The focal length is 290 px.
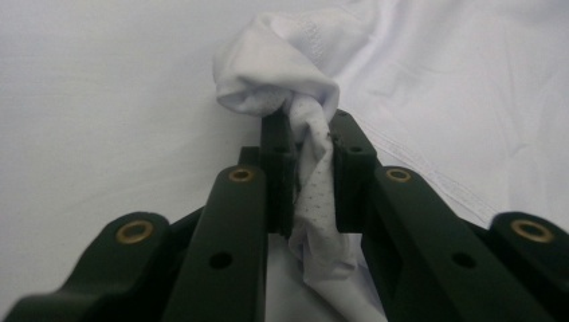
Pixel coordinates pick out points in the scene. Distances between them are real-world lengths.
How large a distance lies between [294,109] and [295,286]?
0.057 m

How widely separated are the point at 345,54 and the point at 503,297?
0.338ft

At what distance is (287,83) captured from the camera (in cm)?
8.0

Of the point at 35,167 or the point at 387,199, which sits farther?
the point at 35,167

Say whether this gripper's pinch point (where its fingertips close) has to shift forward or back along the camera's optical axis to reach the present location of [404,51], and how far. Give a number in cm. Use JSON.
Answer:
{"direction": "forward", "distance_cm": 2.3}

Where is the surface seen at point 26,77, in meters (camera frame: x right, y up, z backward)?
(-0.094, 0.031, -0.105)

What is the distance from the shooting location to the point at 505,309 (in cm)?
4.2

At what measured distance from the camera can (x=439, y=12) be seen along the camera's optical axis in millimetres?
140

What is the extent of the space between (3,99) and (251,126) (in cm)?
8.7

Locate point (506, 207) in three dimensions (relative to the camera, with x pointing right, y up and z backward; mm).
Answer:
(87, -18, -114)

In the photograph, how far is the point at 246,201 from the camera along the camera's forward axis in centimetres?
6.5

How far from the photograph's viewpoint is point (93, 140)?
0.101 meters

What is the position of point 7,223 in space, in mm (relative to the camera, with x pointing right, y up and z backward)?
(-86, -19, -90)

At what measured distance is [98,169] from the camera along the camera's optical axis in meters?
0.098

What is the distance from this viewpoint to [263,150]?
0.248ft

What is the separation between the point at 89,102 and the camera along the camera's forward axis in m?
0.105

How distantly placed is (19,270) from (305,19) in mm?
118

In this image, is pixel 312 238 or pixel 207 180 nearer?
pixel 312 238

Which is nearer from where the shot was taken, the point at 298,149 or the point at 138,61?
the point at 298,149

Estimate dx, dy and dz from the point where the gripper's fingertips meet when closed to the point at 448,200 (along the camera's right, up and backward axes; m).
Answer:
(0.059, -0.020, -0.004)

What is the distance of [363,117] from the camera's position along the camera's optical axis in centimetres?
11.8

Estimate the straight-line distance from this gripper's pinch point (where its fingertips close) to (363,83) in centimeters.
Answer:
4.3

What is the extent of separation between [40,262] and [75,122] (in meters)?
0.047

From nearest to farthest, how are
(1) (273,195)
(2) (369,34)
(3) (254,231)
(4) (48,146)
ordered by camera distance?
(3) (254,231), (1) (273,195), (4) (48,146), (2) (369,34)

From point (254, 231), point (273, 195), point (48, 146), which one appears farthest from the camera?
point (48, 146)

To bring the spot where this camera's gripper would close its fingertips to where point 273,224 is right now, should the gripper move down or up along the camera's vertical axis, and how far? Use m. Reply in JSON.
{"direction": "down", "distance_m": 0.022}
